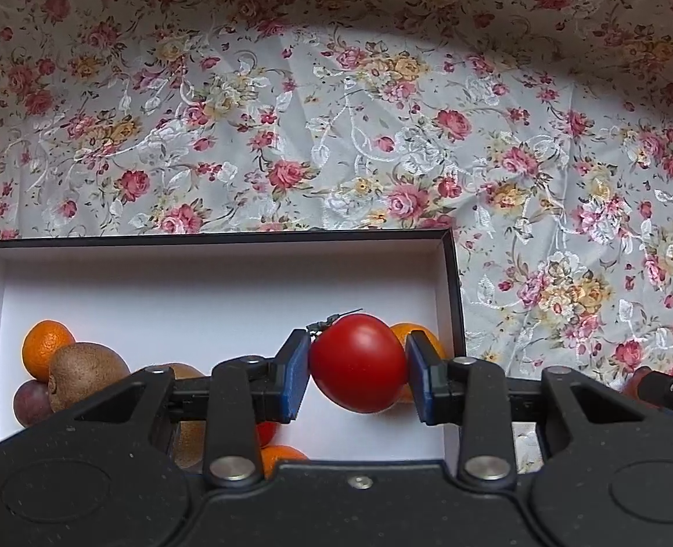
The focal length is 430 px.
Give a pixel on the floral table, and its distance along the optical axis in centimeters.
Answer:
(357, 139), 28.2 centimeters

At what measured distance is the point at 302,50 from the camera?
0.30 m

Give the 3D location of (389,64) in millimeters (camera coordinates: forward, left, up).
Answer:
(298, -39, 157)

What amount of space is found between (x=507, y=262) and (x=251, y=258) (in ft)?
0.51

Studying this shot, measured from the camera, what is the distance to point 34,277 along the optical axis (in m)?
0.26

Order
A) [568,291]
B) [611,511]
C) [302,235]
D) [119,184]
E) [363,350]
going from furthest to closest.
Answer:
1. [119,184]
2. [568,291]
3. [302,235]
4. [363,350]
5. [611,511]

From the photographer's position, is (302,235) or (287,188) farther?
(287,188)

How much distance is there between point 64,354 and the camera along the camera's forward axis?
0.20 m

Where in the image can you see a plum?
(32, 403)

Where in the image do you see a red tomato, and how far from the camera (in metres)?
(357, 363), 0.126 metres

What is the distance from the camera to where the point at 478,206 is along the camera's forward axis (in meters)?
0.27

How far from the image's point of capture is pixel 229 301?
25.0cm

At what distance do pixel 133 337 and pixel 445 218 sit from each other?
0.21 meters

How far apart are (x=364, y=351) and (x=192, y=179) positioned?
0.654 feet

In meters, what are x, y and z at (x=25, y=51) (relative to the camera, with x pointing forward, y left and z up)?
(0.268, 0.277, 0.184)

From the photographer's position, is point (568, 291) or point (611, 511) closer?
point (611, 511)

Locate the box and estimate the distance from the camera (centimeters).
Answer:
(219, 267), 25.6 centimeters

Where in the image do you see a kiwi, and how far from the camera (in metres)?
(87, 374), 0.198 metres

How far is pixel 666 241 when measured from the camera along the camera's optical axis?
0.26 meters

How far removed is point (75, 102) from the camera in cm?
30.5

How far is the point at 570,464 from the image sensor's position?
0.188 ft

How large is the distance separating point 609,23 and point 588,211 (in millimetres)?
157

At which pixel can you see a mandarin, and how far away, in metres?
(45, 347), 0.213 metres
